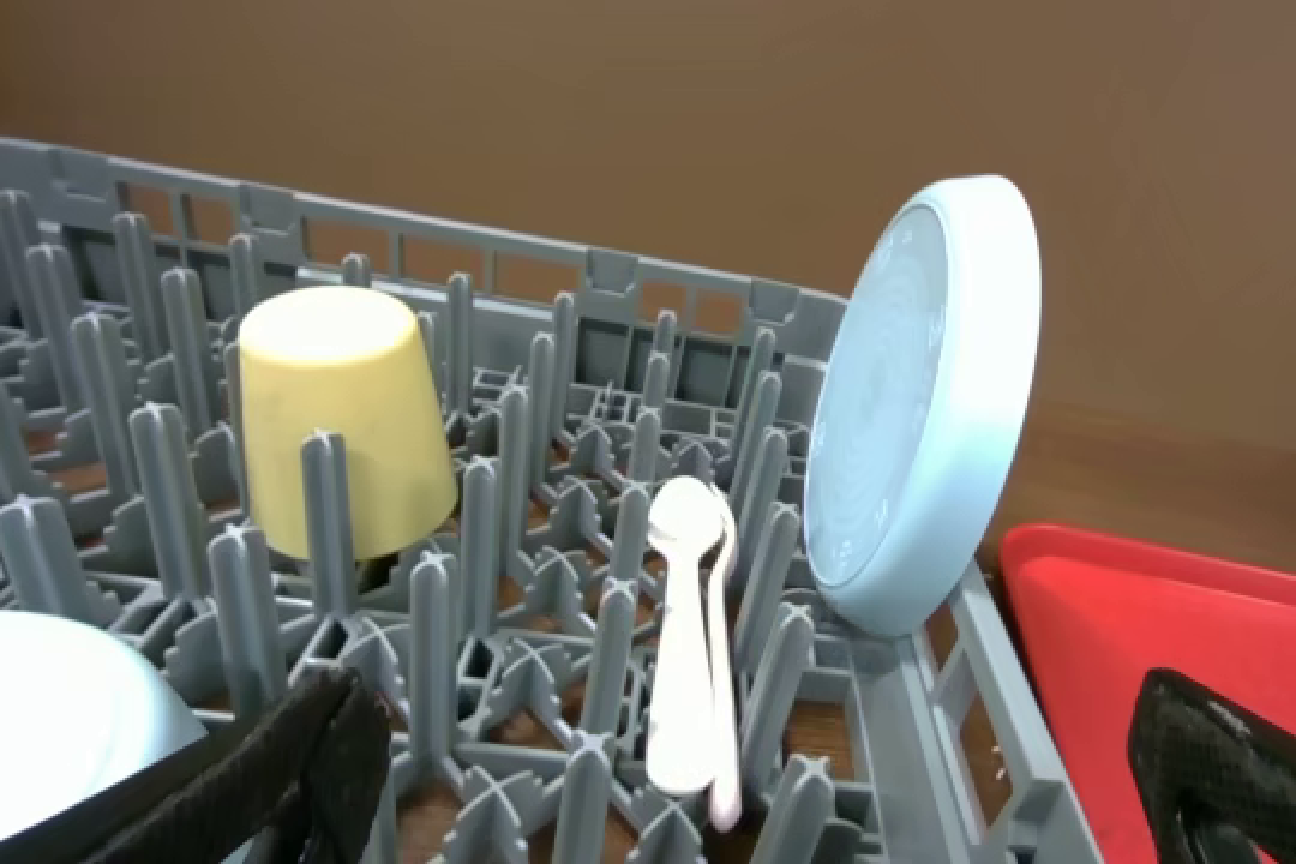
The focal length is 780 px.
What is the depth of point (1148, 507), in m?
0.53
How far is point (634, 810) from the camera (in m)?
0.24
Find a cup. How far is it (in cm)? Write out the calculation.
Position in the image: (346, 430)
Opposite edges: (325, 287), (360, 561)
Size in pixels = √((360 - 325)² + (561 - 287)²) = 276 px
Actual size ≈ 10.2 cm
Depth = focal length × actual size / size in pixels = 780 × 10.2 / 276 = 28.8 cm
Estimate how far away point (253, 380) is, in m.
0.26
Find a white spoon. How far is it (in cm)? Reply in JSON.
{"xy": [690, 630], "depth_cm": 29.2}
